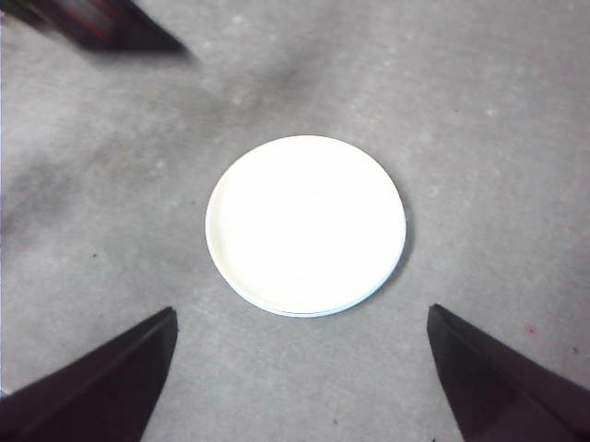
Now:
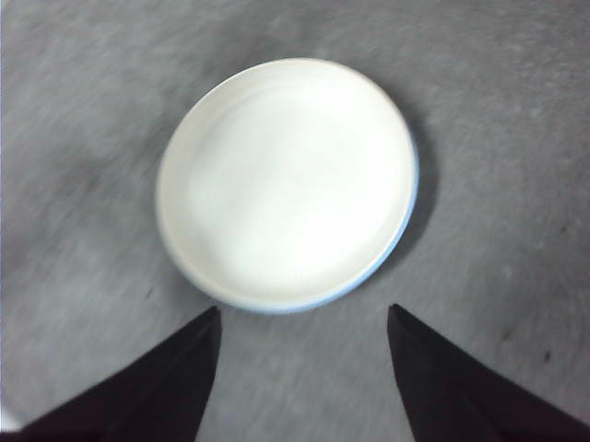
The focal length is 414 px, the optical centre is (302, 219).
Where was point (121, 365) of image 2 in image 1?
[67, 306]
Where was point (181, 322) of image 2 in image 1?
[122, 272]
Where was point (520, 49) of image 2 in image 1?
[356, 109]
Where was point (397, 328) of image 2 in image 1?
on the gripper
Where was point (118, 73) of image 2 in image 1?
[75, 103]
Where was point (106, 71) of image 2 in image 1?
[64, 102]
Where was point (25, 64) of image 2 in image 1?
out of view
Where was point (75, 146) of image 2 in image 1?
[31, 153]
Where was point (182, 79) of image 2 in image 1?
[130, 111]
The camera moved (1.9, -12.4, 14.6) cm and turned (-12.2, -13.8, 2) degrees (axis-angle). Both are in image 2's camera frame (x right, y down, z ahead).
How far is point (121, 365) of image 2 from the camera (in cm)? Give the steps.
Same point in image 1: (67, 306)
Lens distortion: small
With the camera's turn undone = (67, 306) rotated by (12.2, 13.8, -2) degrees = (190, 218)
Shift in y = 218 - 365 = -147 px
Pixels from centre = 218 - 219 = -1 px
Depth = (focal length × move down - pixels from centre × move ahead) / shift = (414 × (-12.4) - (-1) × 14.6) / (-147) = (-5133.6 - (-14.6)) / (-147) = -5119 / (-147) = 34.8 cm
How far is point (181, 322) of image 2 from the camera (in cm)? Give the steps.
Same point in image 1: (122, 272)
Lens distortion: small
With the camera's turn undone = (122, 272) rotated by (12.2, 13.8, -2) degrees = (232, 187)
Shift in y = 187 - 322 = -135 px
Pixels from centre = 187 - 219 = -32 px
Depth = (focal length × move down - pixels from centre × move ahead) / shift = (414 × (-12.4) - (-32) × 14.6) / (-135) = (-5133.6 - (-467.2)) / (-135) = -4666.4 / (-135) = 34.6 cm
